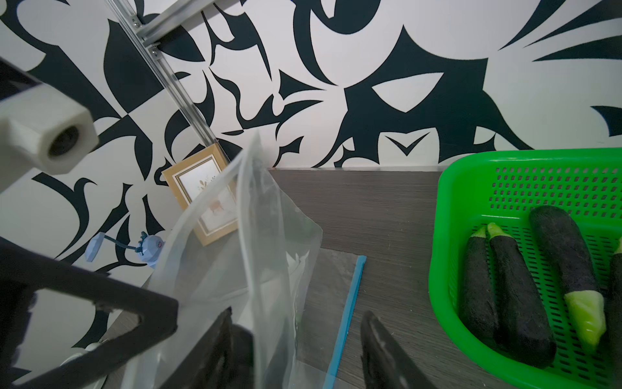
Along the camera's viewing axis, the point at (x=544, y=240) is 10.9 inches out.
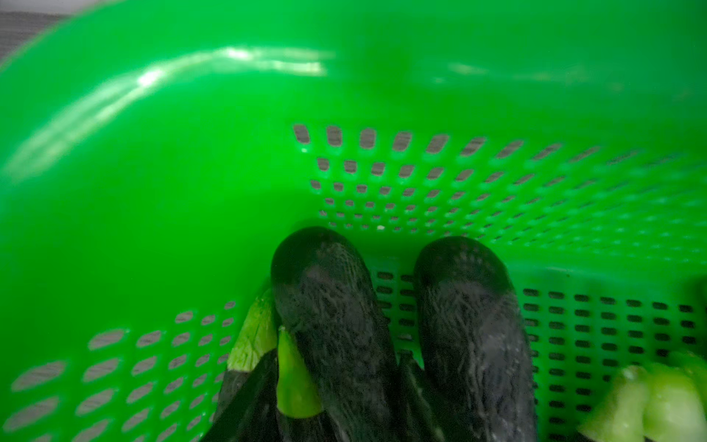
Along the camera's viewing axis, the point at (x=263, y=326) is 4.5 inches out.
